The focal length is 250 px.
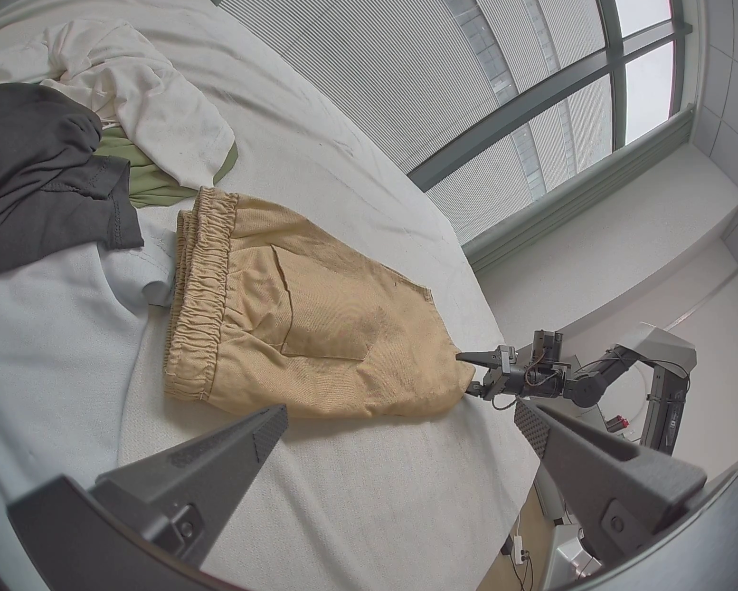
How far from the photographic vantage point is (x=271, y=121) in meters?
0.384

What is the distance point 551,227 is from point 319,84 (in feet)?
6.326

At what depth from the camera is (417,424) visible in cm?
31.7

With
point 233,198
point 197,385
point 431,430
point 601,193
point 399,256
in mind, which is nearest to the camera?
point 197,385

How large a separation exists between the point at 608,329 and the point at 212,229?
9.444ft

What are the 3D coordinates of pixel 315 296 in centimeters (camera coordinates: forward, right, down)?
(21.7, -4.8, 0.1)

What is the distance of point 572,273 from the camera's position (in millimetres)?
1555

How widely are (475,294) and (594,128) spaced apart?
5.268 ft

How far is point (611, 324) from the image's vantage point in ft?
5.538

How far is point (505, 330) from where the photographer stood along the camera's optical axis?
6.098 ft

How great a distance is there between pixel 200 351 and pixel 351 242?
31.3cm

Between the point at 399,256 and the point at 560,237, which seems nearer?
the point at 399,256

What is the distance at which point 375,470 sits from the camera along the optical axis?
0.231 metres

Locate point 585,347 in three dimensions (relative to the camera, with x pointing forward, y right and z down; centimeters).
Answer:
(183.1, 207.5, 54.2)

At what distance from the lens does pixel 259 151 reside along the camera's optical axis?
32.5cm

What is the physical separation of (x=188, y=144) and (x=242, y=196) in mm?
111

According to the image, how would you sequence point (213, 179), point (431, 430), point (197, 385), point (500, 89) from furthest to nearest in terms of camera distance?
point (500, 89) → point (431, 430) → point (213, 179) → point (197, 385)

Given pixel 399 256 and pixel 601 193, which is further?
pixel 601 193

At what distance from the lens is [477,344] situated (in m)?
0.684

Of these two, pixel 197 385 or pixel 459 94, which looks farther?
pixel 459 94

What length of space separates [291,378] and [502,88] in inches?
64.01

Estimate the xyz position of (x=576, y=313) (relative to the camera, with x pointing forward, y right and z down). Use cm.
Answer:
(150.6, 158.6, 16.0)

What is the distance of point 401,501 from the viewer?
226mm
